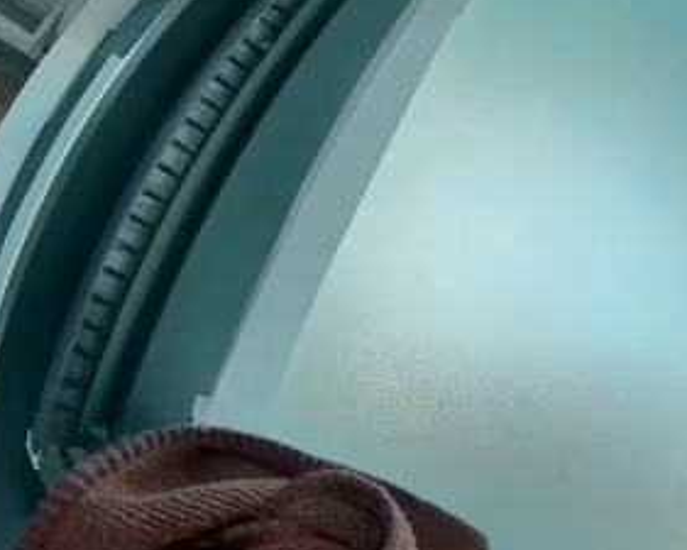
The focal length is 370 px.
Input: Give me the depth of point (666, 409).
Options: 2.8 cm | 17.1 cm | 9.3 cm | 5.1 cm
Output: 9.3 cm
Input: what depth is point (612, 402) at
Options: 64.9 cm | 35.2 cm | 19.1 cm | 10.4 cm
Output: 10.4 cm
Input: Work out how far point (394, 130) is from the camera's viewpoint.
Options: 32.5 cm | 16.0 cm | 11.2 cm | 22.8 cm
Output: 22.8 cm
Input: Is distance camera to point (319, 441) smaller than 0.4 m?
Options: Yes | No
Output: Yes
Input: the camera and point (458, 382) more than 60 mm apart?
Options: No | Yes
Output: Yes
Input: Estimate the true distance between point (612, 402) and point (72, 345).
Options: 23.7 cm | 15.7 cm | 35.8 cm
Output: 23.7 cm
